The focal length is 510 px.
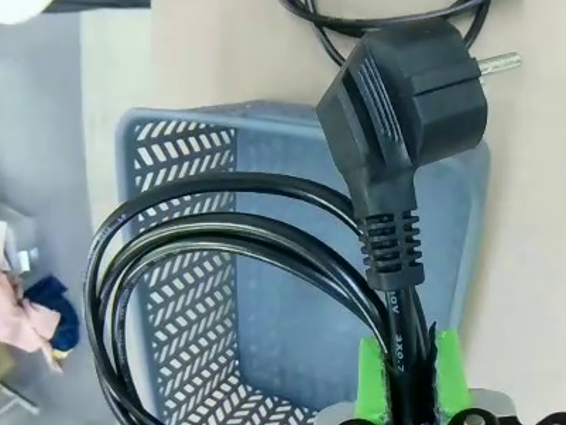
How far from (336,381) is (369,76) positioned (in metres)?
0.378

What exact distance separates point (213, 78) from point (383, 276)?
325 millimetres

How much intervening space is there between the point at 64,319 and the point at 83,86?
105.2 cm

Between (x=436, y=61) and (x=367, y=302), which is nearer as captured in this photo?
(x=436, y=61)

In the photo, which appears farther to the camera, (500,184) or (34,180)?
(34,180)

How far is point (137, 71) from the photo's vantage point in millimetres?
1582

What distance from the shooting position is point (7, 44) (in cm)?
192.5

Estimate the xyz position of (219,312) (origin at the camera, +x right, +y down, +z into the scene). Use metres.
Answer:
(-0.058, 0.089, 0.450)

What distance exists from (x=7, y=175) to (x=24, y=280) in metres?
0.486

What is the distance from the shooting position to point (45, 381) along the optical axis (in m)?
2.542

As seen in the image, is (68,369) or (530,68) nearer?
(530,68)

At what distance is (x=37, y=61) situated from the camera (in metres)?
1.851

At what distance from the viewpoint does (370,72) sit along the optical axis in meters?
0.116

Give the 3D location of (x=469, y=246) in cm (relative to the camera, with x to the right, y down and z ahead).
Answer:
(8.6, 1.5, 22.6)

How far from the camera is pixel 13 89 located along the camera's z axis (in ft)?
6.461

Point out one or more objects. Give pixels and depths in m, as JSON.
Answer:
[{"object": "chunky angled plug", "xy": [402, 122], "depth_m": 0.118}]

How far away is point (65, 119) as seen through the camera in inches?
72.78

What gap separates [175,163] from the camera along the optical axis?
361 millimetres
